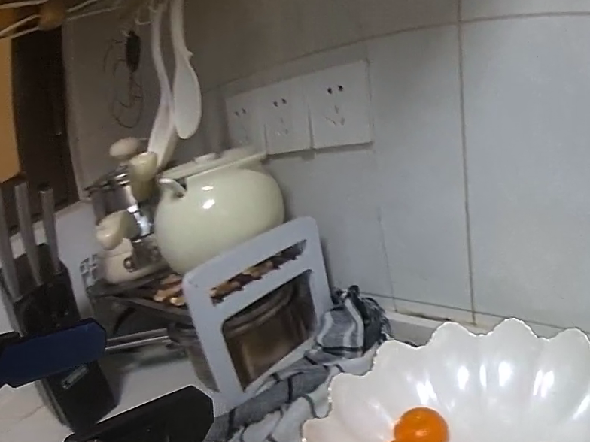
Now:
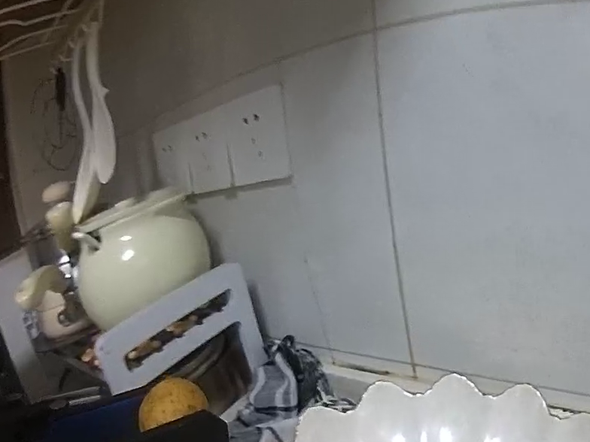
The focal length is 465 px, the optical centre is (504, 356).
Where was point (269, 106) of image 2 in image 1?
[353, 79]
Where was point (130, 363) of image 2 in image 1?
[213, 299]
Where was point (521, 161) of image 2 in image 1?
[582, 141]
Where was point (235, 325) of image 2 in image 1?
[307, 273]
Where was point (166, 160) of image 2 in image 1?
[239, 123]
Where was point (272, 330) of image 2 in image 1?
[336, 280]
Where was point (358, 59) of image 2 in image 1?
[442, 46]
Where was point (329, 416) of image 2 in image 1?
[401, 351]
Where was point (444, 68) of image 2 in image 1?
[520, 60]
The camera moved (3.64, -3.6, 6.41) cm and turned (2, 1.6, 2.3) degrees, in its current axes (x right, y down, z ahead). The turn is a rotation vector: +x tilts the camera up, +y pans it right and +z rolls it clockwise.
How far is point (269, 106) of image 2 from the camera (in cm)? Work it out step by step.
In image 1: (353, 79)
Lens distortion: too large to triangulate
Estimated depth ≈ 33.8 cm
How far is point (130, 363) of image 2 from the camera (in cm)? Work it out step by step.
In image 1: (213, 299)
Lens distortion: too large to triangulate
Estimated depth ≈ 30.7 cm
